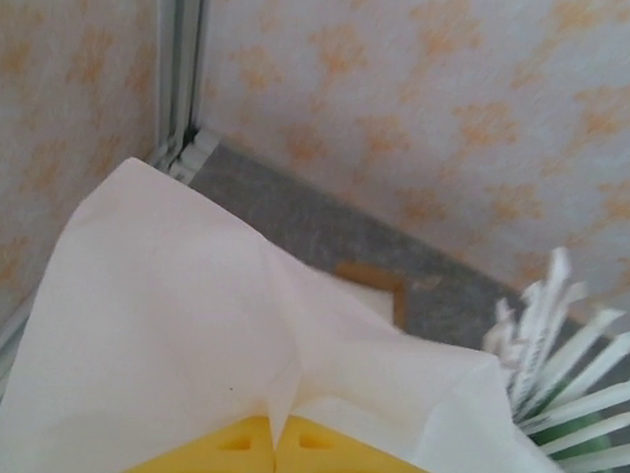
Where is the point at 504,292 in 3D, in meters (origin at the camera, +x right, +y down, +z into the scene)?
(0.207, 0.062, 0.584)

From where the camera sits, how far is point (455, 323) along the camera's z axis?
0.545m

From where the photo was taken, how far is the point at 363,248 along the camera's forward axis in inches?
22.15

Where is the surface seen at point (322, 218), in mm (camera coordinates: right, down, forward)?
(8, -20, 570)

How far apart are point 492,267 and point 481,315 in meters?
0.061

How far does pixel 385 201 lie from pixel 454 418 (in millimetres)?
479

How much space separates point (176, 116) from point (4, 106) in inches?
10.21

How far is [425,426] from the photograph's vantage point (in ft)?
0.354

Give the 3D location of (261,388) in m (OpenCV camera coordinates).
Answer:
(-0.011, 0.032, 0.106)

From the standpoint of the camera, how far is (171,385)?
0.373 ft

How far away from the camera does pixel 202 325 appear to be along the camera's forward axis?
116 millimetres

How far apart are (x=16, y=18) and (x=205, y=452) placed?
31.9 cm

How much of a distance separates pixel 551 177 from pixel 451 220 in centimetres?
11.3

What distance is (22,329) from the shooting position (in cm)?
45.8

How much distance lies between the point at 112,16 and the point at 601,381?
584 mm

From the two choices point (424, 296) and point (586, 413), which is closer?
point (586, 413)

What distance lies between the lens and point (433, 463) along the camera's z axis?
4.24 inches

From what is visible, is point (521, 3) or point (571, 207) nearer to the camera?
point (521, 3)

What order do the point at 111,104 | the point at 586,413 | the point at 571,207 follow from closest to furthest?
the point at 586,413 → the point at 111,104 → the point at 571,207

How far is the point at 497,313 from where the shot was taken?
22.29 inches

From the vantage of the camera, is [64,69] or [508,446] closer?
[508,446]

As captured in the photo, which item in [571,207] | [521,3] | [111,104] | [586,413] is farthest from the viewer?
[571,207]

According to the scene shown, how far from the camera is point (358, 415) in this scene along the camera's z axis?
0.104 m
